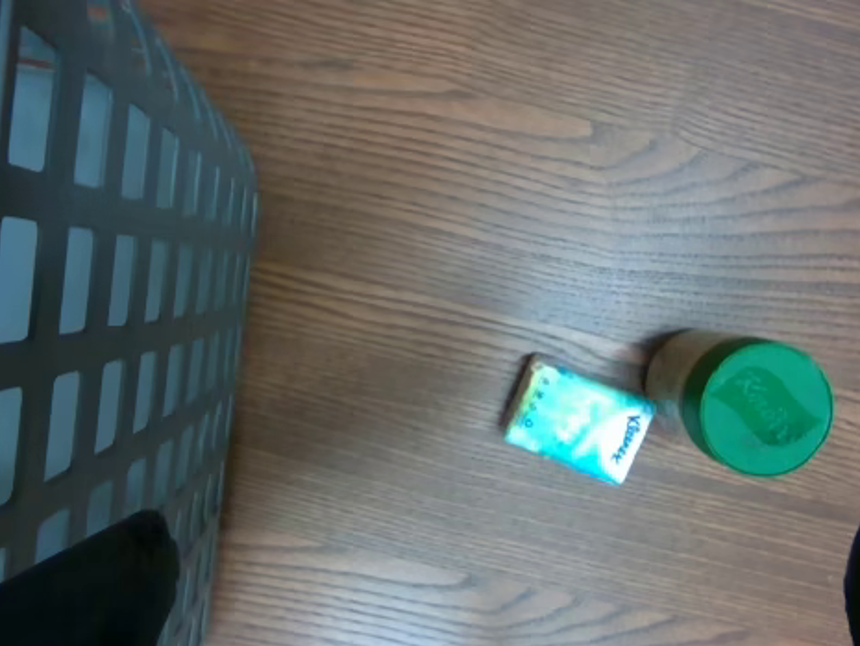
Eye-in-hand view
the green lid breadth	6.9 centimetres
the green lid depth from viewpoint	28.2 centimetres
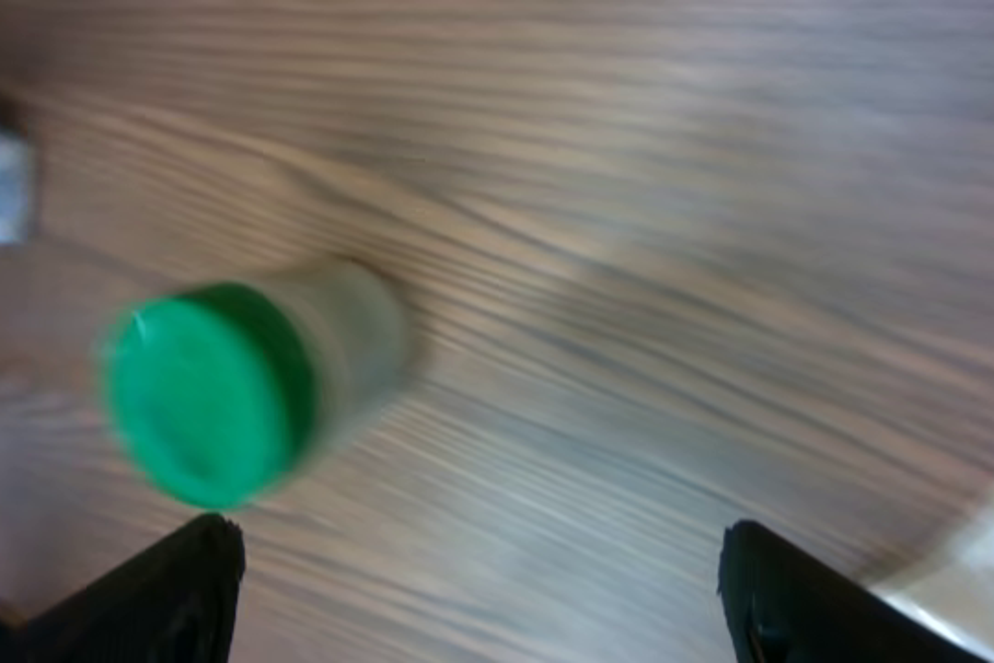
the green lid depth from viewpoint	15.4 centimetres
